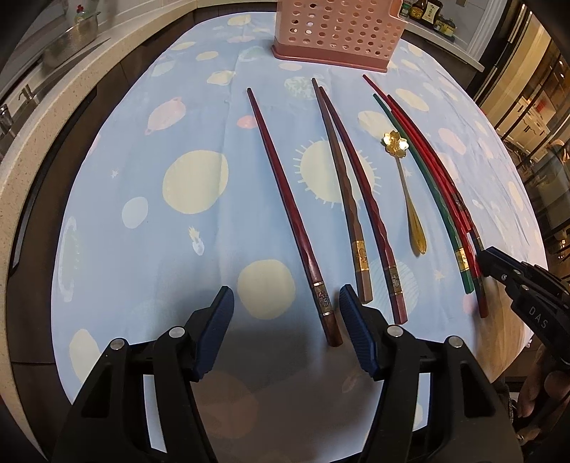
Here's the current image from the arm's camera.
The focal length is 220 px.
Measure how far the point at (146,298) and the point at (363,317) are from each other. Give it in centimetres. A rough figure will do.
12 cm
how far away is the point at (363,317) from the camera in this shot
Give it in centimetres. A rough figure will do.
9 cm
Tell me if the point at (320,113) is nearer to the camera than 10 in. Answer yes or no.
yes
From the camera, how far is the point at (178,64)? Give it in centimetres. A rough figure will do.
22 cm
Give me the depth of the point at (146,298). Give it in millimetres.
112 mm
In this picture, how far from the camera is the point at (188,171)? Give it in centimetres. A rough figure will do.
15 cm
